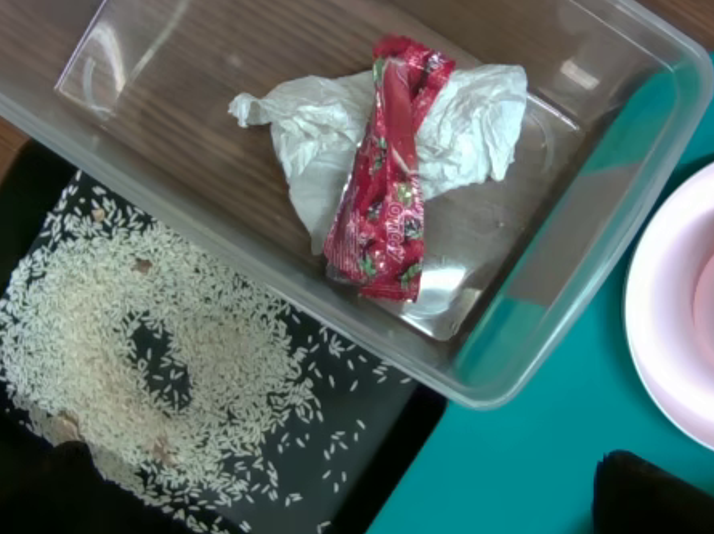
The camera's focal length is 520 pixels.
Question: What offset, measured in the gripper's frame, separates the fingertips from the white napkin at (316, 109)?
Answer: It's 1.6 cm to the left, 3.7 cm up and 20.2 cm forward.

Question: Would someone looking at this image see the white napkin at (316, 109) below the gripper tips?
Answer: No.

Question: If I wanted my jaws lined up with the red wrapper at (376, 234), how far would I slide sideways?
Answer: Around 1.4 cm to the right.

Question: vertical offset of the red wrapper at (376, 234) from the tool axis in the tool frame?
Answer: The gripper's vertical error to the red wrapper at (376, 234), expressed in its own frame, is 2.1 cm down.

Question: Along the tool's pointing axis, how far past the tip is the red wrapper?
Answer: Close to 18.1 cm.

